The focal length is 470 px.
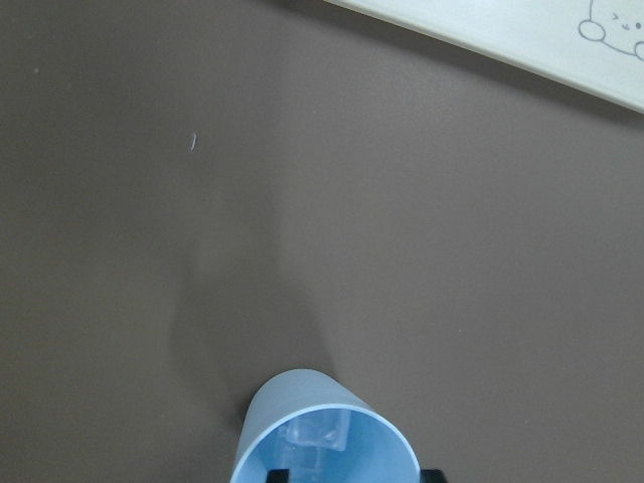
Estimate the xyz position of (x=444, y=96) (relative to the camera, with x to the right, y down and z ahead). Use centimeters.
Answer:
(6.9, -8.4, 26.5)

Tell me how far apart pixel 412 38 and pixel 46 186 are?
206 mm

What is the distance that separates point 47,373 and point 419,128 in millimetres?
232

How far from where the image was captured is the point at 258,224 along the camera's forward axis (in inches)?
9.76

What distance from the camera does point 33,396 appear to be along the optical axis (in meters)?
0.229

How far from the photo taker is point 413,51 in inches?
10.27

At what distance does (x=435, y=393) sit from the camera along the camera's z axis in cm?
27.0

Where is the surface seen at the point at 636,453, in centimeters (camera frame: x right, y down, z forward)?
(20.1, 13.4, 29.7)

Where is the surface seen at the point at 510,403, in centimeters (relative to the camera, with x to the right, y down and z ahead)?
(11.2, 9.5, 27.9)

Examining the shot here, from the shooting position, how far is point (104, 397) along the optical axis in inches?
9.28

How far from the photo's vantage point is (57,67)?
0.745 ft

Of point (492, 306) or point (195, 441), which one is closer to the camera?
point (195, 441)

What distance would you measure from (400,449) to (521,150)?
0.183 meters

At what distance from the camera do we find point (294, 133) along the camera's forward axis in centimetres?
25.0

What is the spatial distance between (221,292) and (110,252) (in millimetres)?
59

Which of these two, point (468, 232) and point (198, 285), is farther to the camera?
point (468, 232)

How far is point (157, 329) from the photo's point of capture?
0.786 ft

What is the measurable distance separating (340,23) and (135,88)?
0.113 metres

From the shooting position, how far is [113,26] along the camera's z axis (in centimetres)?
23.1

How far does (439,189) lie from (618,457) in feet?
0.680

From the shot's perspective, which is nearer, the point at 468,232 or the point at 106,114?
the point at 106,114
